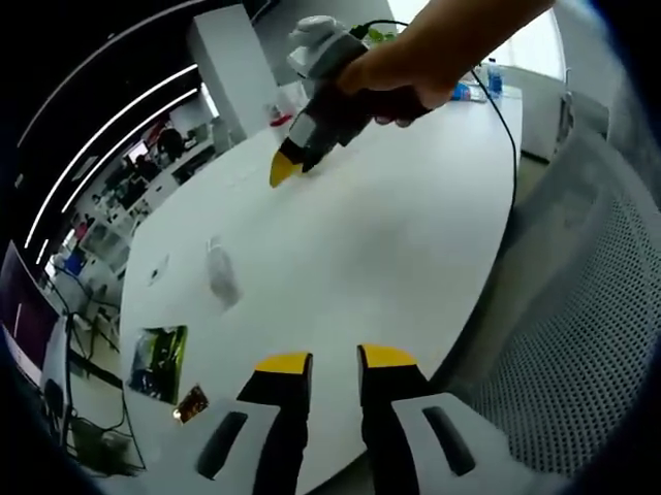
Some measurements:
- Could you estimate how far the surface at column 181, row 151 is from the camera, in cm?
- 300.7 cm
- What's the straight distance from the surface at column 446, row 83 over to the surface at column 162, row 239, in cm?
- 68.6 cm
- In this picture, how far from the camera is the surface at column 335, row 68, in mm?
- 144 mm
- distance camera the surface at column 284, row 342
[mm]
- 195 mm
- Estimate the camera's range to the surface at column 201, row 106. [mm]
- 3965 mm
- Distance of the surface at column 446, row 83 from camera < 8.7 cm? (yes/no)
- no
